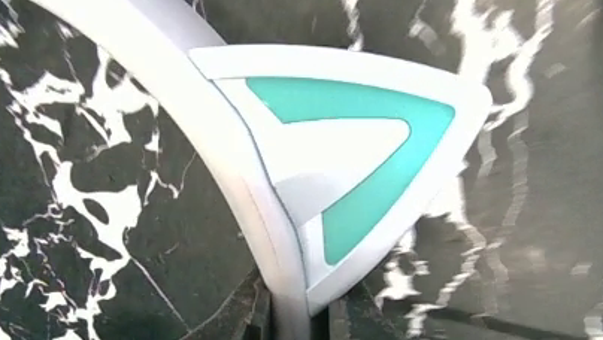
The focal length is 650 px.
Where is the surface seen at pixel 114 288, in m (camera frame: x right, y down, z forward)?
(-0.059, 0.037, 0.205)

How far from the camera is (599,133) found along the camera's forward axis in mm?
173

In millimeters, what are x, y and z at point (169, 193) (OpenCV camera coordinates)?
(-39, 7, 194)

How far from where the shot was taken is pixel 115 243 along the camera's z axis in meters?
0.201

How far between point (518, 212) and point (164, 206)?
10.4 cm

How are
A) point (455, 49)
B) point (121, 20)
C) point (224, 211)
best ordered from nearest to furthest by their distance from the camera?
point (121, 20), point (455, 49), point (224, 211)

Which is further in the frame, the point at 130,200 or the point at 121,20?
the point at 130,200

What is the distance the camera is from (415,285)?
19.1 centimetres

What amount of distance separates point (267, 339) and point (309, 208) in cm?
2.5

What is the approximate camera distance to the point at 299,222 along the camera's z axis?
11.9 centimetres

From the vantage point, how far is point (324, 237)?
0.119m

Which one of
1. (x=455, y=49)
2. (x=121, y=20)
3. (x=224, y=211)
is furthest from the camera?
(x=224, y=211)

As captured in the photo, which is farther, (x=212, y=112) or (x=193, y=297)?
(x=193, y=297)

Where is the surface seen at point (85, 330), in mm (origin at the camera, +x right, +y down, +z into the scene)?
(-70, 52, 210)

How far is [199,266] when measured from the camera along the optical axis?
199 mm

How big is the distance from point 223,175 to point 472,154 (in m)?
0.088

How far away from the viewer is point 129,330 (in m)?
0.208

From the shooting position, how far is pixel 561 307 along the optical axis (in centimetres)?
18.6

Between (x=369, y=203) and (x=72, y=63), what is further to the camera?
(x=72, y=63)

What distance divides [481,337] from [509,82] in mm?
77

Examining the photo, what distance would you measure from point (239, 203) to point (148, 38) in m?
0.033

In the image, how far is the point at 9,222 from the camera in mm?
204

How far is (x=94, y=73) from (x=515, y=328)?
0.473 ft
